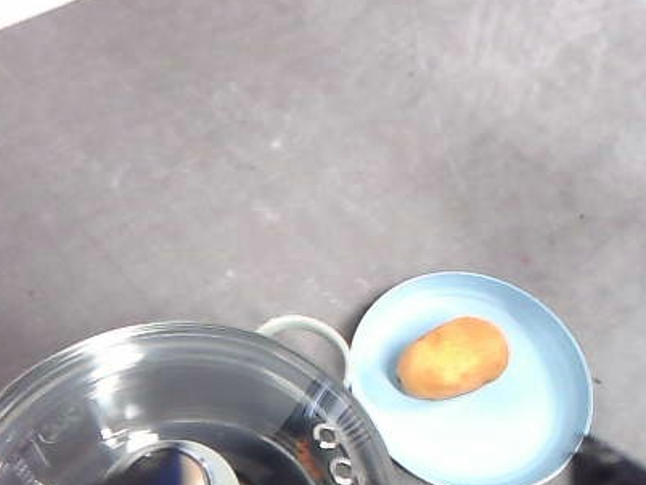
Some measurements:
Operator: If the photo were flipped vertically, which side would the potato be on, right or left?
Robot: right
Operator: A person stands in front of the camera, facing it. Which of their hands, right or left, is nearer to the potato?
Robot: left
